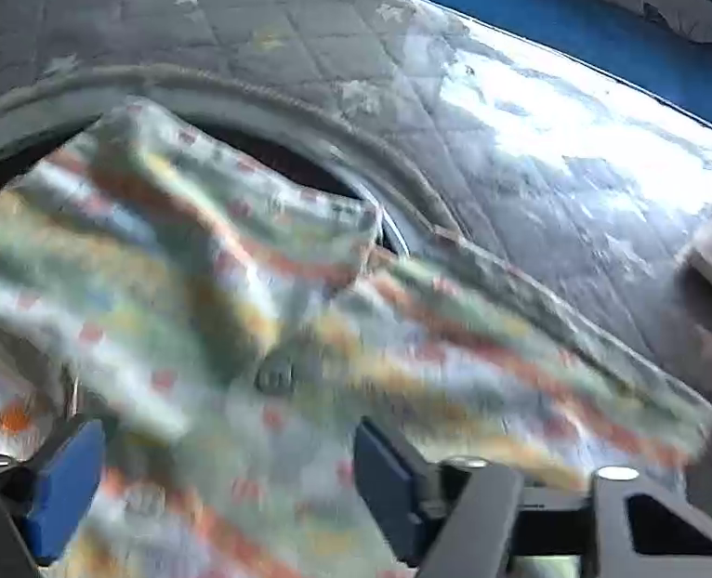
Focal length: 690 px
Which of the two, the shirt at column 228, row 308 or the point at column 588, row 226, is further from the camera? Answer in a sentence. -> Seen from the camera, of the shirt at column 228, row 308 and the point at column 588, row 226 the further one is the point at column 588, row 226.
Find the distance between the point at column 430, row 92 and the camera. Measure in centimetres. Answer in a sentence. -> The point at column 430, row 92 is at a depth of 41.5 centimetres.
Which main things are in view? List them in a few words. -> Striped multicoloured garment, gripper jaws, grey quilted surface
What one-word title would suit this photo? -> Laundry
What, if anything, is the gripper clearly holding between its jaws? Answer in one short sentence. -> The jaws are open over the patterned fabric and don't clearly grip anything.
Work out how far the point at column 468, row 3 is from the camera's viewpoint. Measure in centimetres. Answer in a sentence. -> The camera sees the point at column 468, row 3 at a depth of 129.1 centimetres.
